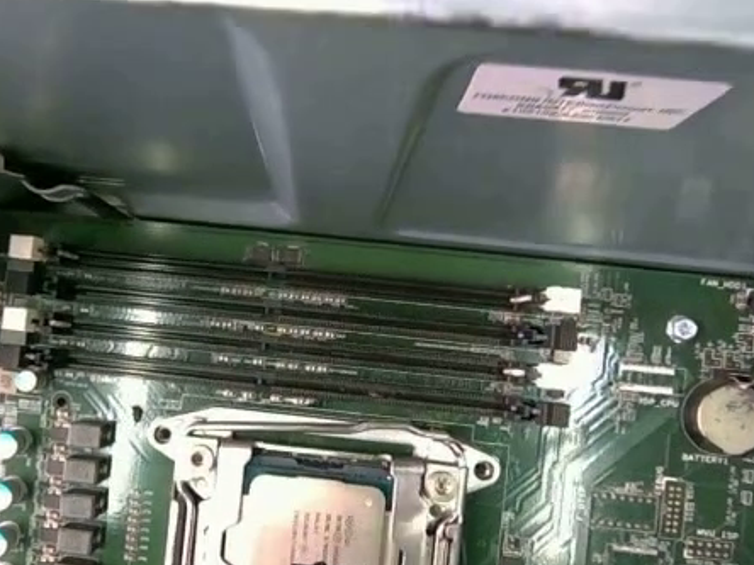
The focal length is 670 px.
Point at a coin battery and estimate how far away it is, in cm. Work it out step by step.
Location: (731, 414)
Endpoints: (715, 376), (737, 455)
Size in pixels = √((737 − 715)² + (455 − 376)²) = 82 px
Actual size ≈ 2.2 cm
Distance from the camera = focal length × actual size / size in pixels = 670 × 2.2 / 82 = 18.0 cm
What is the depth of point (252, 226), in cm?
20.0
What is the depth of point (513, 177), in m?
0.126
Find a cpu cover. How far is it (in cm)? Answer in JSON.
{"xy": [192, 504], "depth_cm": 19.3}
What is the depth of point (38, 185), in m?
0.179
